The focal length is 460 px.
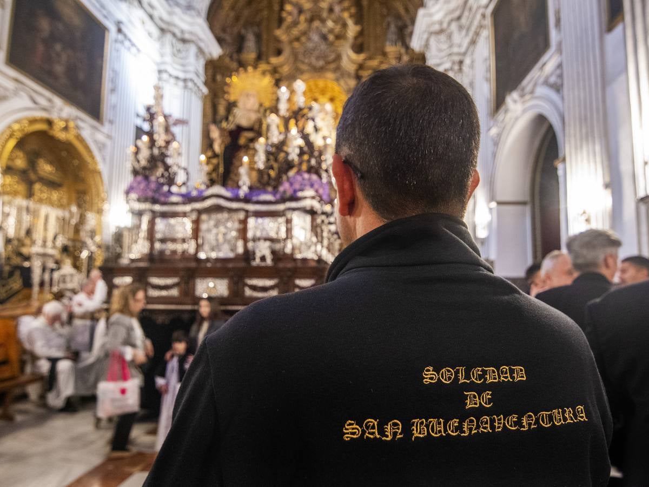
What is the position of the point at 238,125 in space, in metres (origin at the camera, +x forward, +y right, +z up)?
(18.01, -3.35, 4.60)

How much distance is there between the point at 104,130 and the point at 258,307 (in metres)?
12.7

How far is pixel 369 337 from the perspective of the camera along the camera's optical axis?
78cm

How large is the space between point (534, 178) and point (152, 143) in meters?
8.60

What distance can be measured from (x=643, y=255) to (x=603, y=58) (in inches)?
115

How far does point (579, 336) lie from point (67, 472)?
4830mm

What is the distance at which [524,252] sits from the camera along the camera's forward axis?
10.7 meters

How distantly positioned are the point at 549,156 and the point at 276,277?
6.89m

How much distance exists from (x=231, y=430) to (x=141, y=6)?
1575cm

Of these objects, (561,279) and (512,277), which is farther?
(512,277)

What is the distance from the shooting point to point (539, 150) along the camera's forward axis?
34.2 feet

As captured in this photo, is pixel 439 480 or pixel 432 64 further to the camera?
pixel 432 64

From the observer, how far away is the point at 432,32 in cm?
1532

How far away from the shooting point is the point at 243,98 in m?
17.8

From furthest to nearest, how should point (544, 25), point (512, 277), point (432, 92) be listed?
point (512, 277) → point (544, 25) → point (432, 92)

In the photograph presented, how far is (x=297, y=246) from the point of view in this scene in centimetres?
828

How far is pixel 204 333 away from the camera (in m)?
5.55

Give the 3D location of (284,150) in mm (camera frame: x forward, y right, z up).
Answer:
(9225, -792, 1860)

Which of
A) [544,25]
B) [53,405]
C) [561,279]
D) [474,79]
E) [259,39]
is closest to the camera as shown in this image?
[561,279]

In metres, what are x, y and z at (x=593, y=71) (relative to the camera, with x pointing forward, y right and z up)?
(6.50, 3.80, 2.43)

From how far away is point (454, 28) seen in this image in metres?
14.4

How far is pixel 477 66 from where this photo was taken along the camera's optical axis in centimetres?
1280

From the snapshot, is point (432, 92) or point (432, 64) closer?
point (432, 92)
